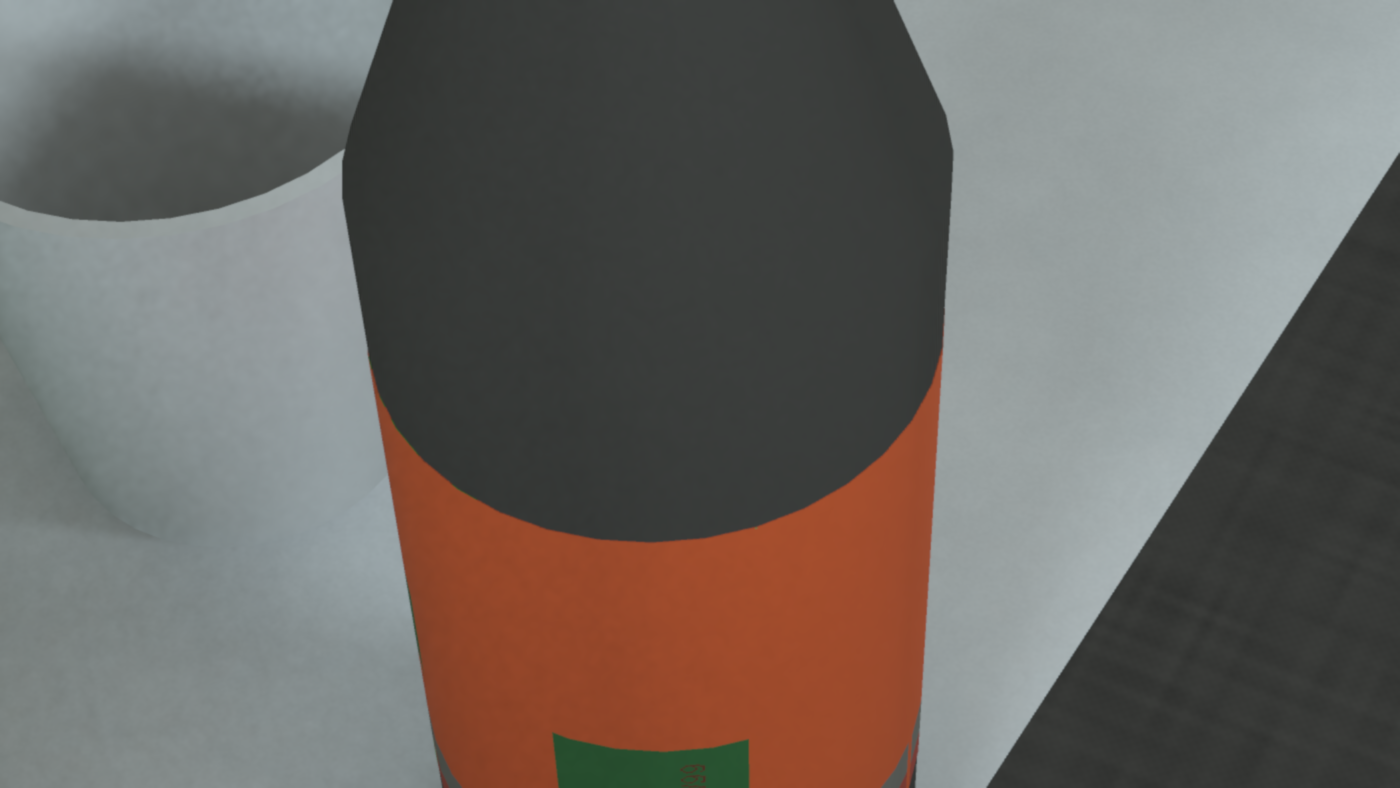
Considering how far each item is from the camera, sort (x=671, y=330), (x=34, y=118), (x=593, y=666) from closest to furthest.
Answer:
(x=671, y=330), (x=593, y=666), (x=34, y=118)

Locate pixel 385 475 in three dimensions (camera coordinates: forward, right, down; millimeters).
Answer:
(433, -47, 12)

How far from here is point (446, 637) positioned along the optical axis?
31.1 cm

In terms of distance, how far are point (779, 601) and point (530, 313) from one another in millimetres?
48

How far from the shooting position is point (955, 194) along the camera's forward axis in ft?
1.54

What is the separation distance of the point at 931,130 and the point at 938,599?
6.03 inches

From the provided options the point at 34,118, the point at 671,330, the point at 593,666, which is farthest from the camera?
the point at 34,118

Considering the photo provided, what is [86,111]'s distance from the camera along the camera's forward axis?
42.5 centimetres

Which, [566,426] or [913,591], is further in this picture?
[913,591]

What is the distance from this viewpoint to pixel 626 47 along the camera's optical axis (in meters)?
0.24

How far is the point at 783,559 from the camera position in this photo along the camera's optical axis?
286mm

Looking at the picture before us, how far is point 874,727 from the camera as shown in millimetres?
323

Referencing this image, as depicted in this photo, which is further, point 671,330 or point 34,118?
point 34,118

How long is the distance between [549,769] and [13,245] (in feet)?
0.34

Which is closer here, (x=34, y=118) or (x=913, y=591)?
(x=913, y=591)

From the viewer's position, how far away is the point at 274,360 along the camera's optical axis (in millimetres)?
388

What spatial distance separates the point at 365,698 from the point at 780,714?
0.379 ft

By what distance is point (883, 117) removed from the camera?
0.862ft

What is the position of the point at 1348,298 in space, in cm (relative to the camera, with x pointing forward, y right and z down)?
(45.2, 10.2, -1.5)

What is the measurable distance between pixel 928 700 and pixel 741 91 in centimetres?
17.3

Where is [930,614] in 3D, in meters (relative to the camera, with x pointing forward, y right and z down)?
(0.414, 0.033, 0.032)

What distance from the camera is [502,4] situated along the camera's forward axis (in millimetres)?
247

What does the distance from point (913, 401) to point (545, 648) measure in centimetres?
4.6
